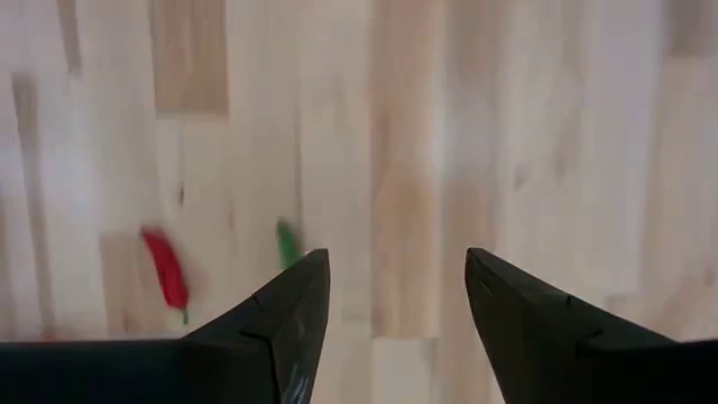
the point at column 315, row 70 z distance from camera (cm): 22
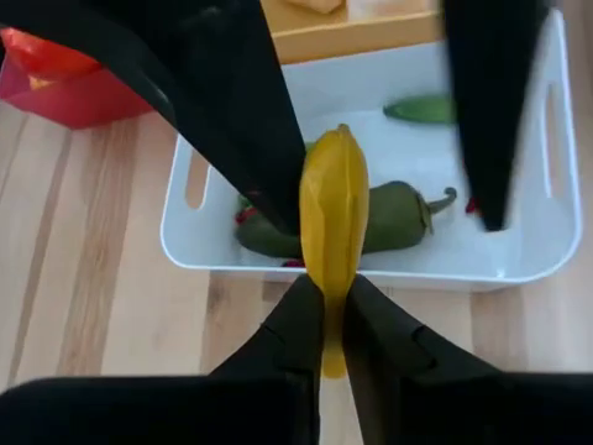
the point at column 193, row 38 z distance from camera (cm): 8
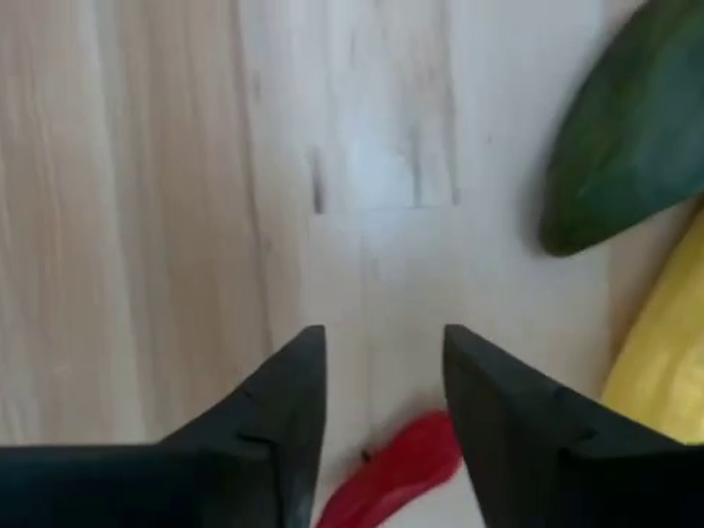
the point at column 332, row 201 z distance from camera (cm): 12
